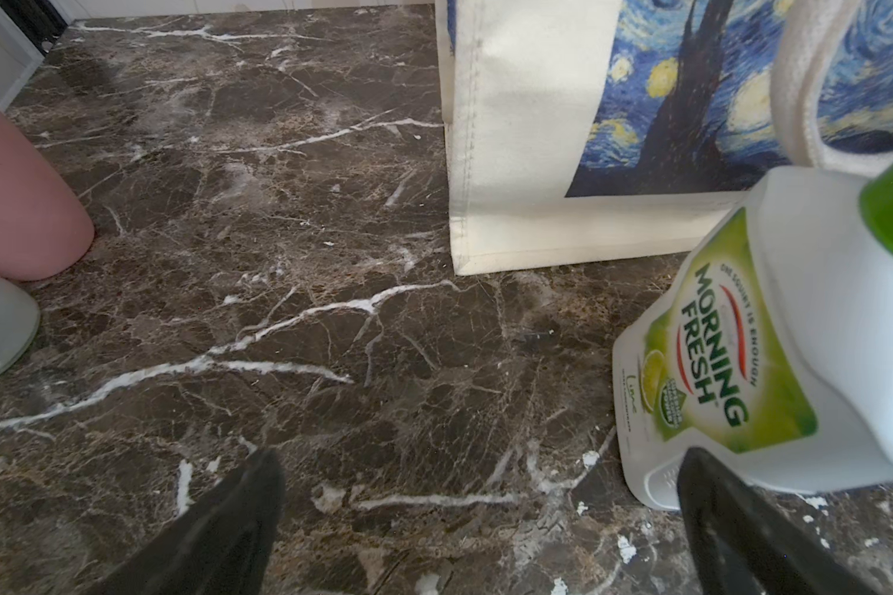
[request] What is the depth gap between the gripper fingertips and the pink cup, along the approach direction only? No need to be exact.
[reply] 15 cm.
[request] Operator question: is the pink cup to the gripper's left in this view?
[reply] Yes.
